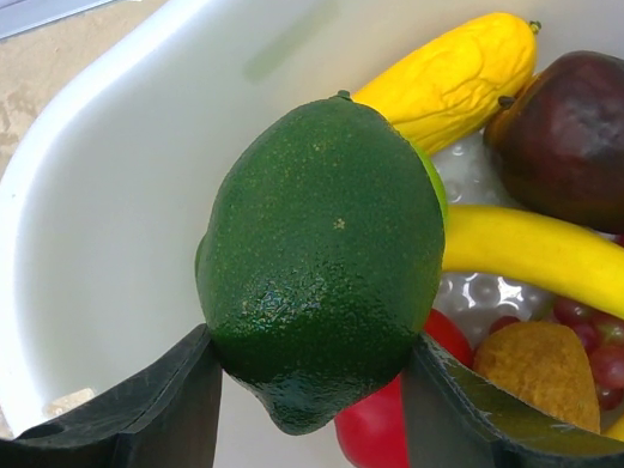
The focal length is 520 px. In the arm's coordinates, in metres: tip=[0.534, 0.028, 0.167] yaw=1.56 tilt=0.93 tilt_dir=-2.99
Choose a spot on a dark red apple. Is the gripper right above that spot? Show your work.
Dark red apple: at (594, 135)
Going straight down, the gripper lands at: (314, 342)
Error right in the picture ≈ 0.097 m
Error up in the picture ≈ 0.077 m
Picture right, in the arm's axes = (cos(yaw), sin(yaw)) = (cos(1.56), sin(1.56)) = (0.011, 1.000)
Picture up, in the arm's axes = (-sin(yaw), cos(yaw)) = (-1.000, 0.011)
Move = error right * picture right + error up * picture up = 0.097 * (0.011, 1.000) + 0.077 * (-1.000, 0.011) = (-0.076, 0.098) m
Goal = tip + move = (0.534, 0.028) + (-0.076, 0.098) = (0.458, 0.126) m
Length of the move = sqrt((-0.076)^2 + 0.098^2) = 0.124 m
Lined up (within 0.02 m)? 0.124 >= 0.02, so no
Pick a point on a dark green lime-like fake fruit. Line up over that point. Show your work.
Dark green lime-like fake fruit: at (325, 256)
Going straight down, the gripper lands at: (314, 342)
Error right in the picture ≈ 0.010 m
Error up in the picture ≈ 0.021 m
Picture right, in the arm's axes = (cos(yaw), sin(yaw)) = (cos(1.56), sin(1.56)) = (0.011, 1.000)
Picture up, in the arm's axes = (-sin(yaw), cos(yaw)) = (-1.000, 0.011)
Move = error right * picture right + error up * picture up = 0.010 * (0.011, 1.000) + 0.021 * (-1.000, 0.011) = (-0.021, 0.010) m
Goal = tip + move = (0.534, 0.028) + (-0.021, 0.010) = (0.513, 0.038) m
Length of the move = sqrt((-0.021)^2 + 0.010^2) = 0.023 m
Already lined up (within 0.02 m)? 0.023 >= 0.02, so no
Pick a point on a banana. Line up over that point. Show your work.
Banana: at (559, 261)
Going straight down, the gripper lands at: (314, 342)
Error right in the picture ≈ 0.086 m
Error up in the picture ≈ 0.029 m
Picture right, in the arm's axes = (cos(yaw), sin(yaw)) = (cos(1.56), sin(1.56)) = (0.011, 1.000)
Picture up, in the arm's axes = (-sin(yaw), cos(yaw)) = (-1.000, 0.011)
Move = error right * picture right + error up * picture up = 0.086 * (0.011, 1.000) + 0.029 * (-1.000, 0.011) = (-0.028, 0.086) m
Goal = tip + move = (0.534, 0.028) + (-0.028, 0.086) = (0.506, 0.114) m
Length of the move = sqrt((-0.028)^2 + 0.086^2) = 0.090 m
Already lined up (within 0.02 m)? 0.090 >= 0.02, so no
